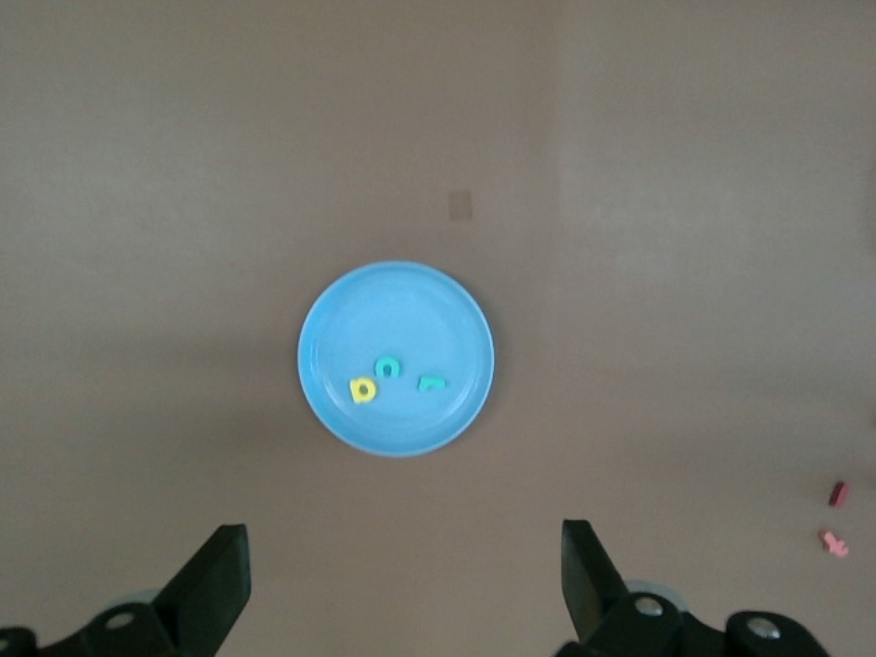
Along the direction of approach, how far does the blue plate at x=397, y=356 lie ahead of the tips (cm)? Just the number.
39.3
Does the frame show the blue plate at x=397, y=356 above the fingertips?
yes
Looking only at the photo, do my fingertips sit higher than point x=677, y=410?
no
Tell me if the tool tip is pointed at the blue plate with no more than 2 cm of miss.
no
